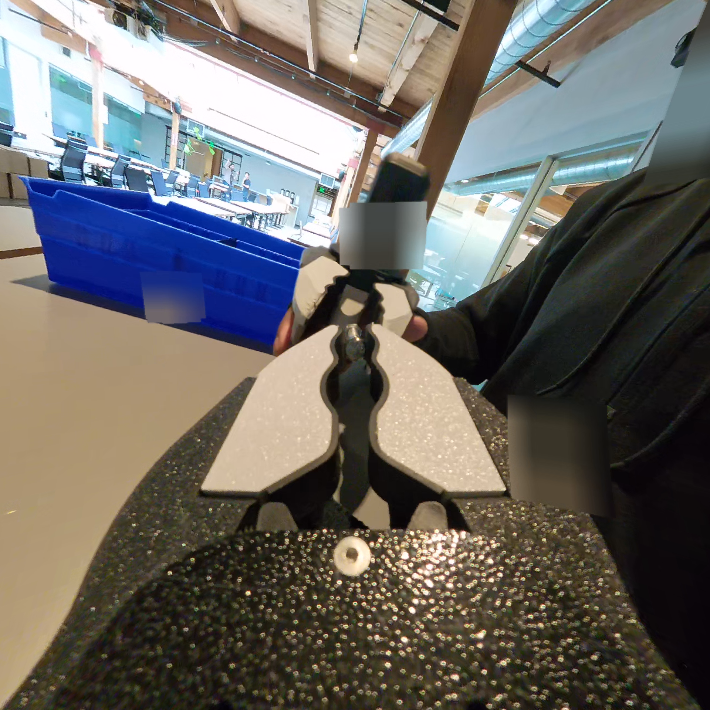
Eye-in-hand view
Of point (607, 254) and the silver bolt seen at (354, 345), the one with the larger depth is point (607, 254).
Comparing point (49, 545) and the blue bin seen at (161, 245), the smaller distance from the camera belongs to point (49, 545).
From the viewpoint of this photo, point (561, 357) is 11.3 in away.
In this photo, of point (458, 568) and point (596, 36), the one closer to the camera is point (458, 568).
Checking point (698, 215) against point (471, 355), the one with less depth is point (698, 215).
